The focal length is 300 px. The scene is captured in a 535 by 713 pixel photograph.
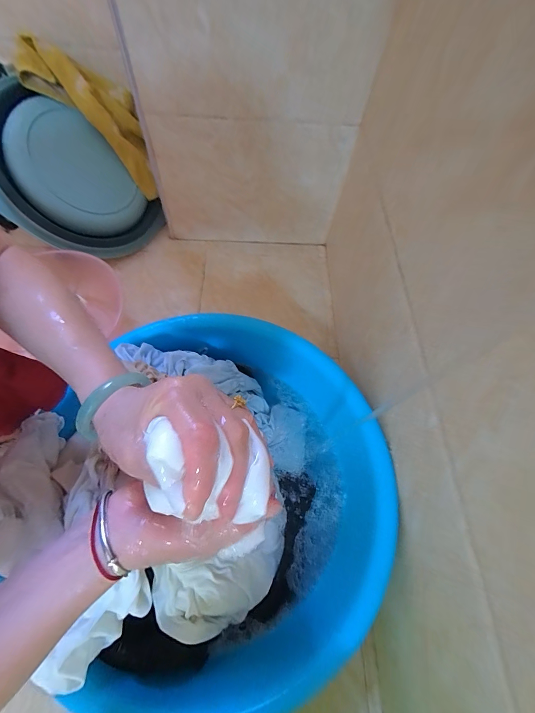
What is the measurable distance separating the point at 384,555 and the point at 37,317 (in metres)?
0.481

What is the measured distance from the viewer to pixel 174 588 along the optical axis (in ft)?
1.097

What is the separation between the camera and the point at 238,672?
344 mm

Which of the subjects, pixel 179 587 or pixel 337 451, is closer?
pixel 179 587

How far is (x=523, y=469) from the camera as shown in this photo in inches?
8.87

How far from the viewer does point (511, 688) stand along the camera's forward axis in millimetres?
228

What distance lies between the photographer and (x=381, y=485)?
435mm

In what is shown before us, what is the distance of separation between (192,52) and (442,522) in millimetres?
714

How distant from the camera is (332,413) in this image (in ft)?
1.655

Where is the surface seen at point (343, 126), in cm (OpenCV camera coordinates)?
(13.9, -42.7, 58.7)

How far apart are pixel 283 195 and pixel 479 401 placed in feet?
2.002

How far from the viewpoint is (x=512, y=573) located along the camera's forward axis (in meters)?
0.232

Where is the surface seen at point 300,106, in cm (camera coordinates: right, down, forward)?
(5.6, -44.6, 56.1)

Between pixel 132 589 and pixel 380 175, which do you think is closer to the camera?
pixel 132 589

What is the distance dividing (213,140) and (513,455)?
26.67 inches

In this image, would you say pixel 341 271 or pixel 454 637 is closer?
pixel 454 637

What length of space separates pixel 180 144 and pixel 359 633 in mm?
829

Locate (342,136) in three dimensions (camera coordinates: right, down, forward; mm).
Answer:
(140, -418, 601)

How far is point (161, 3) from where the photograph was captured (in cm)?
43.3

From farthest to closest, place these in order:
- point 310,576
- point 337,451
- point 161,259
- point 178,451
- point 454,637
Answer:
point 161,259 → point 337,451 → point 310,576 → point 454,637 → point 178,451

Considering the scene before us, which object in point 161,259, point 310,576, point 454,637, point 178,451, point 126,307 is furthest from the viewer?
point 161,259

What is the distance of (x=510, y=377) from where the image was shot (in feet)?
0.802

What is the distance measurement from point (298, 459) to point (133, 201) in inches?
27.02
